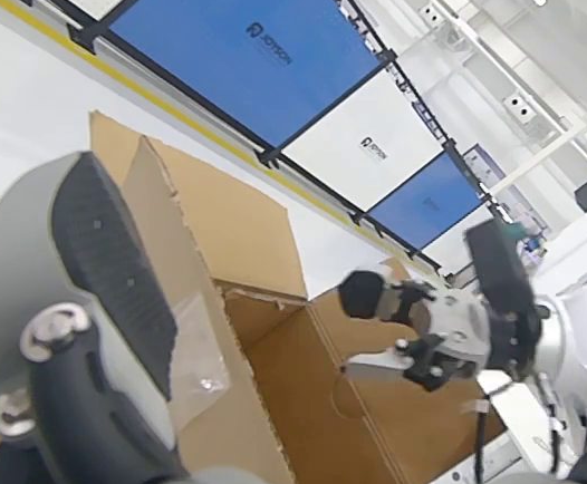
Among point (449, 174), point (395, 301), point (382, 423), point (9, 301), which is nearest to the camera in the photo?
point (9, 301)

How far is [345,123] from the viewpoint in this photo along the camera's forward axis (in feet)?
12.248

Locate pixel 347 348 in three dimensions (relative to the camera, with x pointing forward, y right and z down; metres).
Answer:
(0.604, 0.061, 0.117)

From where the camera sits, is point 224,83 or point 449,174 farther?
point 449,174

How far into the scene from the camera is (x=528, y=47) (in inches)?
262.54

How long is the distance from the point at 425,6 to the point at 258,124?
462.2 cm

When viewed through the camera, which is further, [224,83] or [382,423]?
[224,83]

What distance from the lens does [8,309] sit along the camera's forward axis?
0.089 m

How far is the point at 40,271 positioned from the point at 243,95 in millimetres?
3212

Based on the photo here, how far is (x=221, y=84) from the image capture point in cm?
304.3

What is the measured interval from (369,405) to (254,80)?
2791 millimetres

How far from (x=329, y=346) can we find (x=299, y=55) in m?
2.761

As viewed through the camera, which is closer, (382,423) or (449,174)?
(382,423)

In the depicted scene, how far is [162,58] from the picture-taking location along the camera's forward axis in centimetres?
276.7

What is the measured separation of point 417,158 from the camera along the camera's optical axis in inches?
174.72

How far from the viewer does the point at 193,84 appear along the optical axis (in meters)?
2.976

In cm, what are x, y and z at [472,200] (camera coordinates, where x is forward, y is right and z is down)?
(528.7, 182.8, -41.5)

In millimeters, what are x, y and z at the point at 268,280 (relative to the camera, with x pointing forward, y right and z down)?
(567, -24, 39)

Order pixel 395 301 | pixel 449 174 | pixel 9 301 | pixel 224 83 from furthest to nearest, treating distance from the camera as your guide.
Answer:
1. pixel 449 174
2. pixel 224 83
3. pixel 395 301
4. pixel 9 301

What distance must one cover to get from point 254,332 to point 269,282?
0.081 m

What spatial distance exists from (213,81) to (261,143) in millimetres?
637

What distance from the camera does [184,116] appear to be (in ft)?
9.830

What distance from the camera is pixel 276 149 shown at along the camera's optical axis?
143.68 inches
